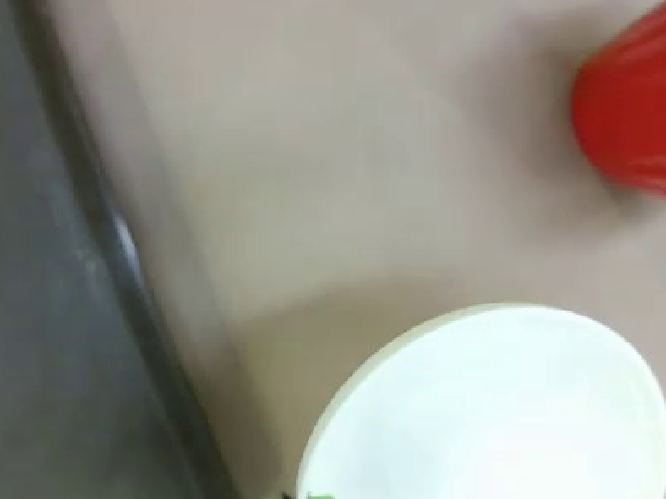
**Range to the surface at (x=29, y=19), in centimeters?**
The surface at (x=29, y=19) sits about 19.5 cm away.

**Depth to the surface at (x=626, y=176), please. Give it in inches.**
Around 9.3 in.

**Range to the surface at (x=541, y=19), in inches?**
I'd say 9.8 in.

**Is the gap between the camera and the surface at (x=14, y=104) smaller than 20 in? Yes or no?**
Yes.

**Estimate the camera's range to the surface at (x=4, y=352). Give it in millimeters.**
It's about 210 mm away.

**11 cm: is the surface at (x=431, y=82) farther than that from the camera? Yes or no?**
Yes.

